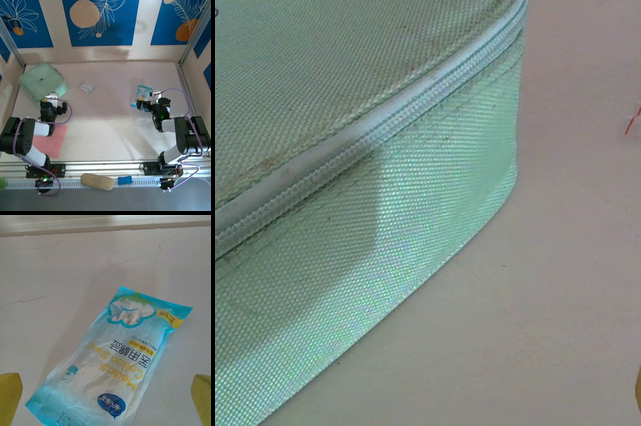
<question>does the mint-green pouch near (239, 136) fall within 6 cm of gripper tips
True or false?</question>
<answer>False.</answer>
